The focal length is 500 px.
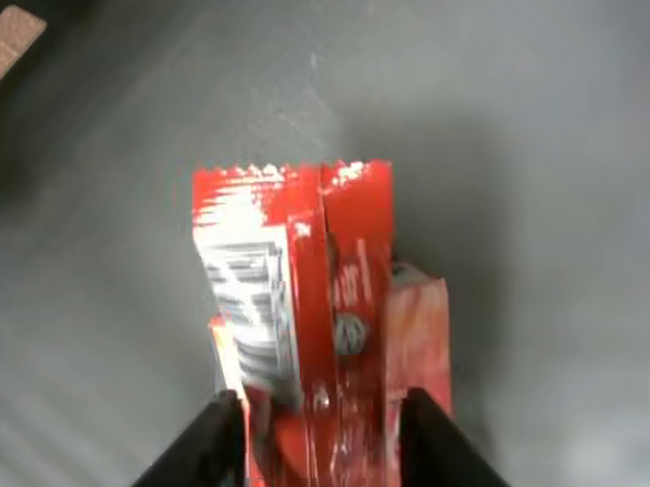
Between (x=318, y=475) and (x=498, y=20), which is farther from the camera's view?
(x=498, y=20)

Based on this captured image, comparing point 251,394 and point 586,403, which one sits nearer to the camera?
point 251,394

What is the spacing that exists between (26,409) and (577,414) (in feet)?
0.516

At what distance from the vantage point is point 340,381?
0.275 feet

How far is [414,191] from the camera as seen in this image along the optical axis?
0.437 feet

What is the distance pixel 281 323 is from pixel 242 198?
21 mm

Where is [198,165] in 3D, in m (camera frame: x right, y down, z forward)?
(-0.033, -0.021, 0.131)

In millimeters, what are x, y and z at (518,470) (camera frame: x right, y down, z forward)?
(57, 66, 145)

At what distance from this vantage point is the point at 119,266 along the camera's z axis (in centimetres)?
13.5

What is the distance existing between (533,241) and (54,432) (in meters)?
0.146

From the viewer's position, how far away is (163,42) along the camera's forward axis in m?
0.124

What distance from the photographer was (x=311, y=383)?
83 millimetres

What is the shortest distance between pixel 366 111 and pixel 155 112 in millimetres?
54

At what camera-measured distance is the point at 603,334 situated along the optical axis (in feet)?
0.455

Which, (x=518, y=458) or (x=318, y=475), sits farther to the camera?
(x=518, y=458)

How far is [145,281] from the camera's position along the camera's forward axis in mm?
136

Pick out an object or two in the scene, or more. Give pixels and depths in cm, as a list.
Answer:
- red packet (311, 344): 8.2 cm

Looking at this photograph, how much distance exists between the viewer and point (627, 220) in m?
0.134
